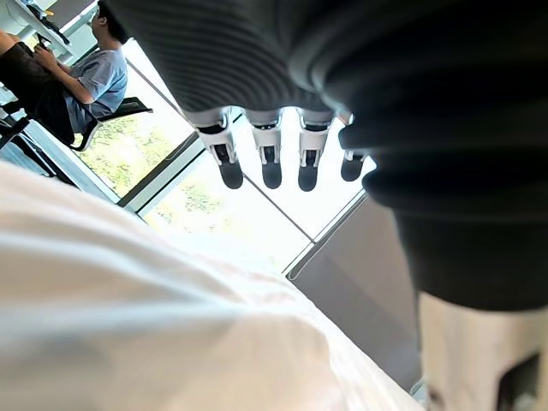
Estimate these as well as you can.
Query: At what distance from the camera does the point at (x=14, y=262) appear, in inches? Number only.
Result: 5.0
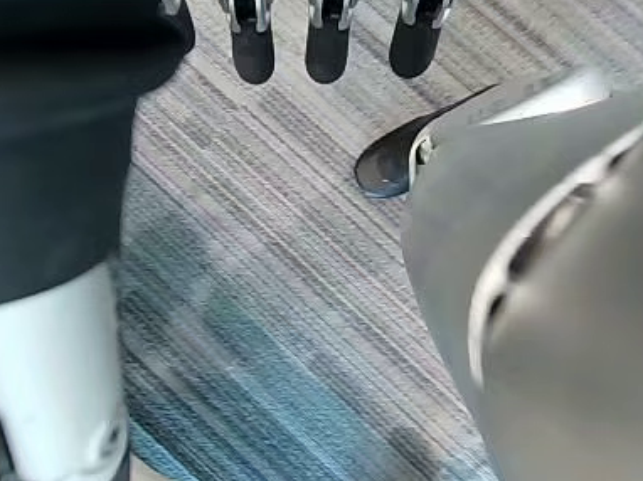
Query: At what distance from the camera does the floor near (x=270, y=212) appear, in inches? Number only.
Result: 22.1
